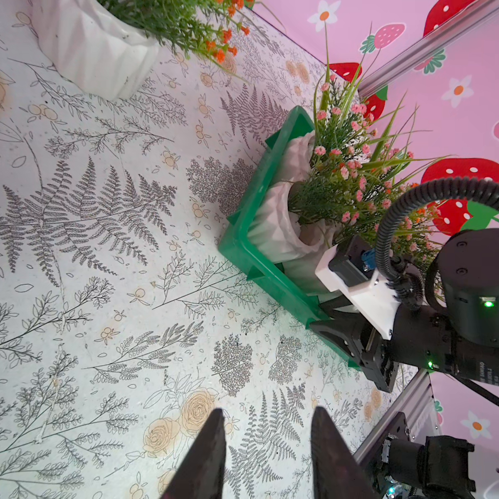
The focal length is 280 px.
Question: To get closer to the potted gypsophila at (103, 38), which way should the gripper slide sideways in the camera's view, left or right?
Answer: left

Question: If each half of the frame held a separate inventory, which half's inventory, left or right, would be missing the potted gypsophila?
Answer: right

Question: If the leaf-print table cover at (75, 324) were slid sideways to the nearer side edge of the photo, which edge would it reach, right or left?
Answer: left

